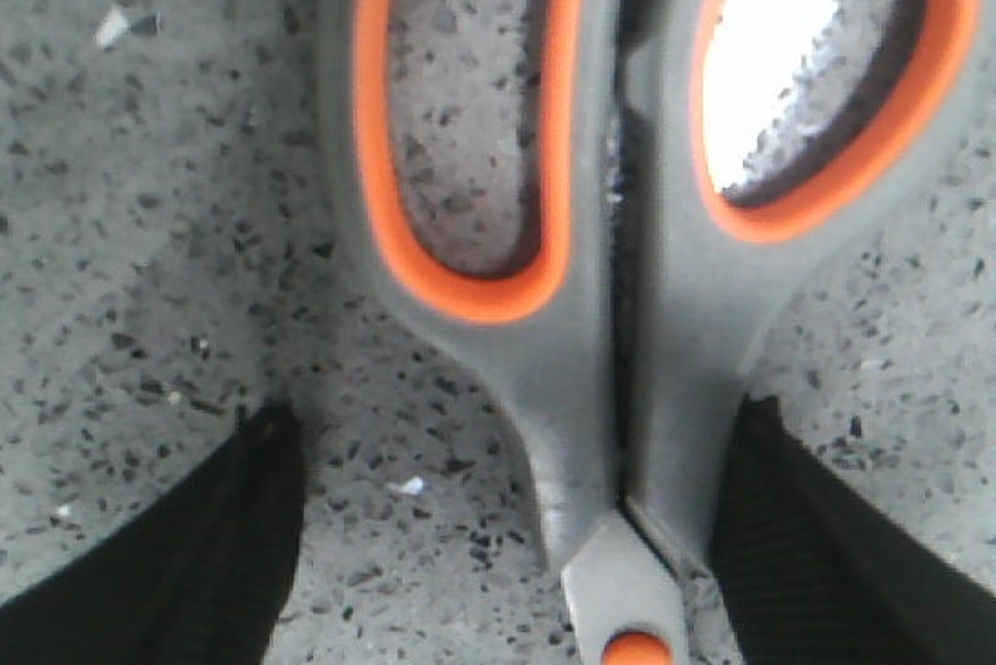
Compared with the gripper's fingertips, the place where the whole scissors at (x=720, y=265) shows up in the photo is higher.
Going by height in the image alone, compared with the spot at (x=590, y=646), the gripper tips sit higher.
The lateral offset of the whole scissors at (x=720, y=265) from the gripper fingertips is 25 millimeters to the right.
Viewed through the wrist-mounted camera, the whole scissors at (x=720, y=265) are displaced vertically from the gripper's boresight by 29 millimeters up.
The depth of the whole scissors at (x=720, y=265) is 108 millimeters.
